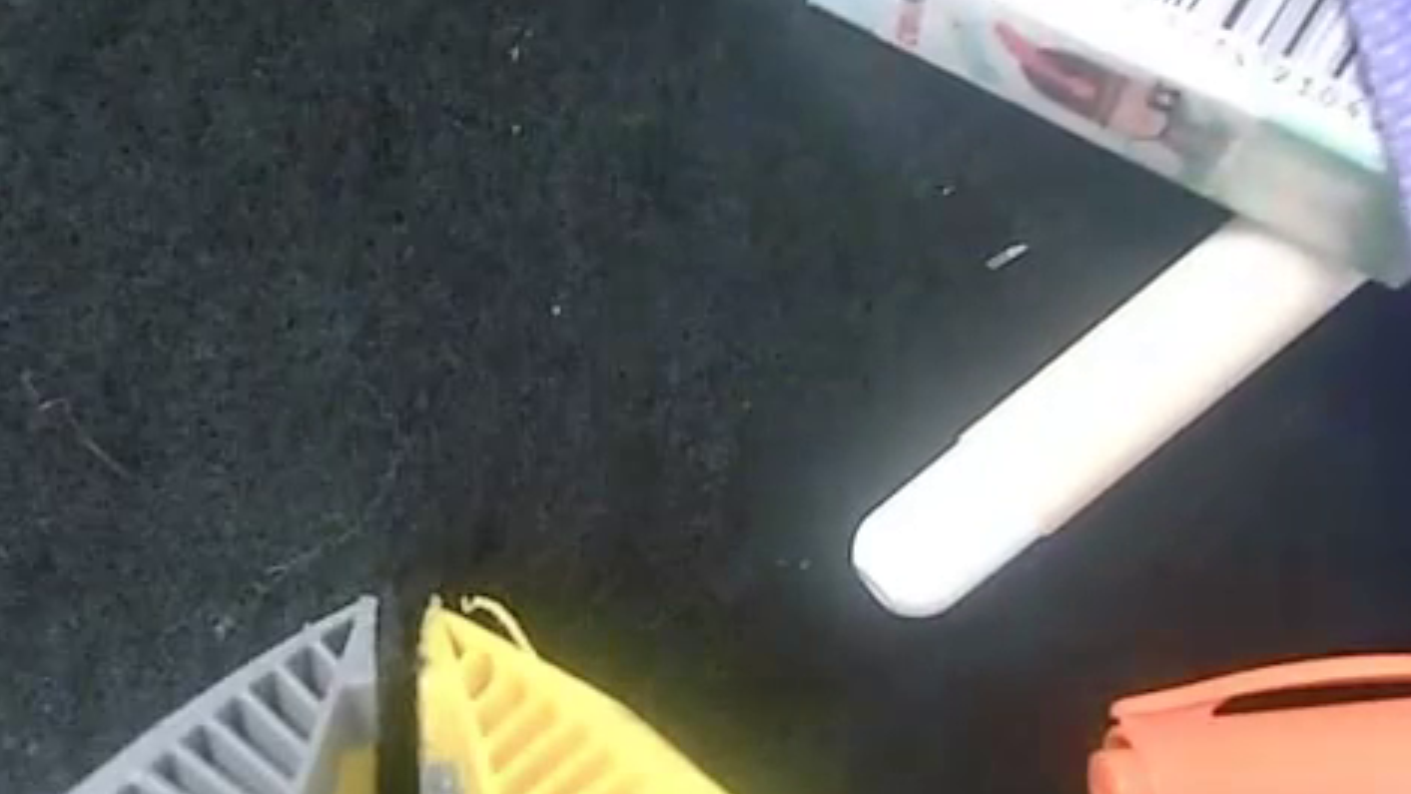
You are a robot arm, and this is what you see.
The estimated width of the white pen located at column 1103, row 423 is 0.014 meters.
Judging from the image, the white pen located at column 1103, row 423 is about 0.057 meters long.
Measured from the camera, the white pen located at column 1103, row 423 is 0.142 meters away.
